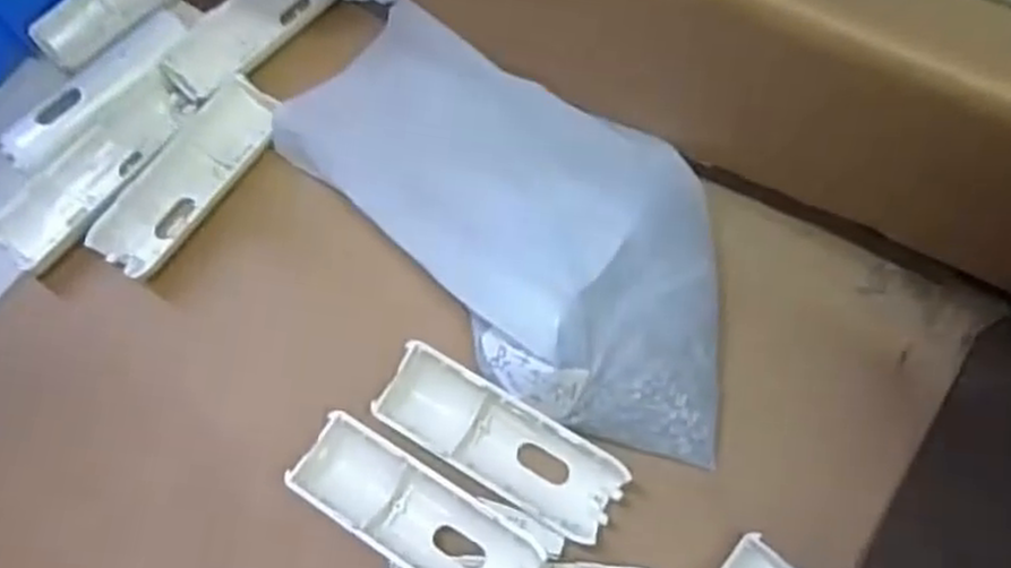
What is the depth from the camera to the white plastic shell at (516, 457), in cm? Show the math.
Edges: (387, 383), (608, 516)
True size across the view ≈ 9.5 cm
Size in the image = √((608 - 387)² + (516 - 383)²) = 258 px
Focal length ≈ 850 px
Distance = focal length × true size / size in the image = 850 × 9.5 / 258 = 31.3 cm
